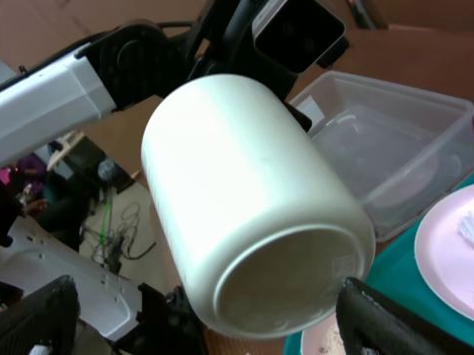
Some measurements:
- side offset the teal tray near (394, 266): right 24 centimetres
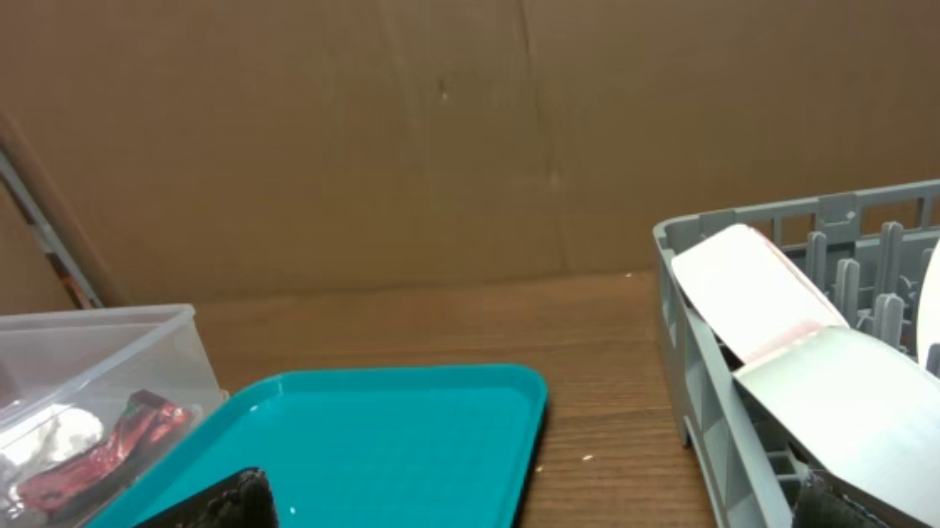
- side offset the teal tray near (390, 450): left 11 centimetres
